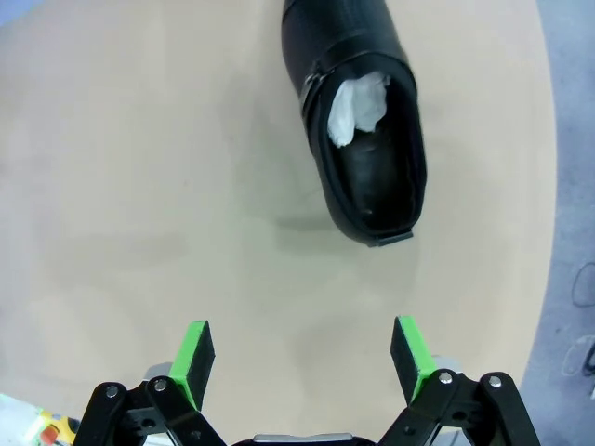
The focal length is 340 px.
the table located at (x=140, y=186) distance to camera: 30.2 cm.
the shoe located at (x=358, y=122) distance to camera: 23.7 cm.
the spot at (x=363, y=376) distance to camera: 33.8 cm.
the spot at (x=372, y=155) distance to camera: 23.4 cm.
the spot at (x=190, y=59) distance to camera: 27.3 cm.
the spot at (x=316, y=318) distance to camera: 32.4 cm.
